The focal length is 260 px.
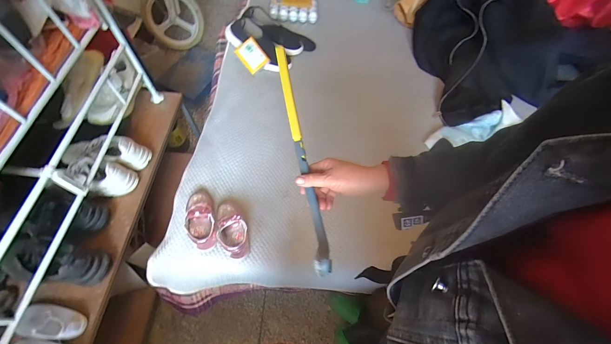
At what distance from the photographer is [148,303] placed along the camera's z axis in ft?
3.80

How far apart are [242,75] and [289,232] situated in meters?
0.68

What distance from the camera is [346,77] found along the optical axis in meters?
1.24

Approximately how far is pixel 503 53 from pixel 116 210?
156.8cm

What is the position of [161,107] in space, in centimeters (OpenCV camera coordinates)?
(-64.8, -29.1, 118.6)

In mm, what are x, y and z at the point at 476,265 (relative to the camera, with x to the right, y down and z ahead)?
(121, 66, 186)

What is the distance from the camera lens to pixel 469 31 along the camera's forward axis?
1075 mm

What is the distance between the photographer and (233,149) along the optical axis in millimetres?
915

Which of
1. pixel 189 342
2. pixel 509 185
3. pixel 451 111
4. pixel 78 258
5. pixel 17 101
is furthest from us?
pixel 189 342

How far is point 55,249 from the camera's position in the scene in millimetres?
737

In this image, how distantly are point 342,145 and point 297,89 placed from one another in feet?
1.12

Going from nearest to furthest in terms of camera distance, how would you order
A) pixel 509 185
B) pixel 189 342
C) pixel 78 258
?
1. pixel 509 185
2. pixel 78 258
3. pixel 189 342

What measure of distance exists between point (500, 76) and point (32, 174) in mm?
1611

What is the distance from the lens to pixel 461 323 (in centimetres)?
17.6

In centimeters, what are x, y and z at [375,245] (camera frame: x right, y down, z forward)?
(20.8, 22.1, 79.2)

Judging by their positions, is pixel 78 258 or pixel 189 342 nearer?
pixel 78 258

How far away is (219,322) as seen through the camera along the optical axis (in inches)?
46.21

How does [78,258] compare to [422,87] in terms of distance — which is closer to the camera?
[78,258]

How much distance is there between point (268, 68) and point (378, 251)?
83.3 centimetres

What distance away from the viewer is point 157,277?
0.76m

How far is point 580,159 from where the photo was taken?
145 mm

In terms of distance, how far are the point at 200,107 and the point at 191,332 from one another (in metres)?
1.36
